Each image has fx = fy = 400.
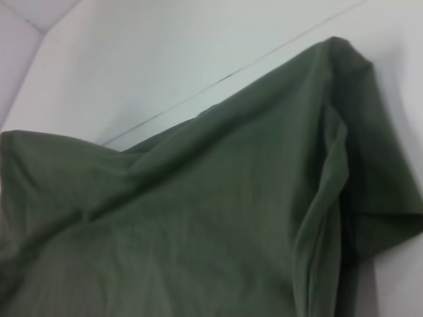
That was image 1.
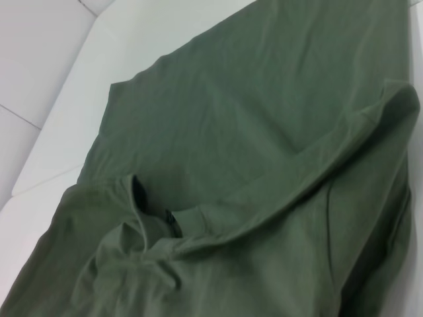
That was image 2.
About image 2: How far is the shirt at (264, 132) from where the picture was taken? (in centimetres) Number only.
35.9

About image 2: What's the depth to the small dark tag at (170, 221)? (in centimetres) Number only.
38.9

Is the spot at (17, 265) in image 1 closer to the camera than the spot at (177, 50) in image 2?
yep

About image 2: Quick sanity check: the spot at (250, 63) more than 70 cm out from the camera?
nope

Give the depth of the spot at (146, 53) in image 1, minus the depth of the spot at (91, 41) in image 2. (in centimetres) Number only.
-38.9

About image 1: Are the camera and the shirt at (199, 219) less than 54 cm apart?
yep

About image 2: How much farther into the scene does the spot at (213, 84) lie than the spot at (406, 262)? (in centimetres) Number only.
24.2

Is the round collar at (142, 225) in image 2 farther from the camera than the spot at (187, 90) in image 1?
nope

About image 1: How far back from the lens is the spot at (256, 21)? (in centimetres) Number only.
44.2

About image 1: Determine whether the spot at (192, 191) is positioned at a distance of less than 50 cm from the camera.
yep

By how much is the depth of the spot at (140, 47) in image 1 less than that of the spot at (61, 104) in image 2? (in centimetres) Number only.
26.1

